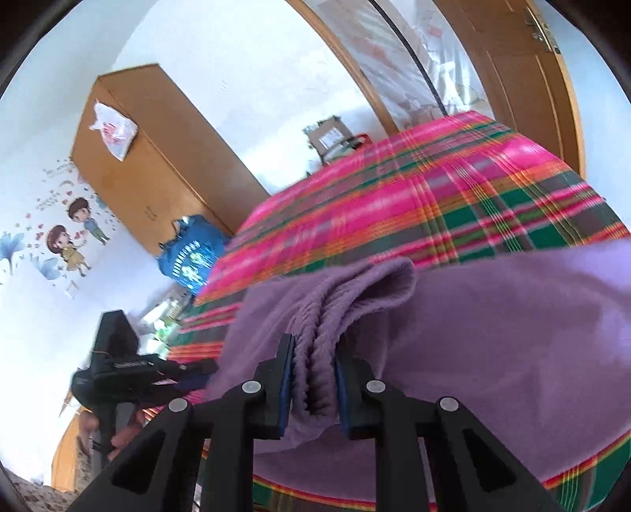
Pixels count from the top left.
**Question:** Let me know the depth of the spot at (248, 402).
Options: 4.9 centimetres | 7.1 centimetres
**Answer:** 7.1 centimetres

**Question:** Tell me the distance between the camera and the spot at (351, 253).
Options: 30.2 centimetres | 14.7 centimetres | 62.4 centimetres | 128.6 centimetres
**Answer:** 30.2 centimetres

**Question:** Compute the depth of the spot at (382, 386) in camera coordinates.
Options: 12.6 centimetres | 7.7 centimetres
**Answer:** 7.7 centimetres

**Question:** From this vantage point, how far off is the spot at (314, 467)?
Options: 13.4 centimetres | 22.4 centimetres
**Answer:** 13.4 centimetres

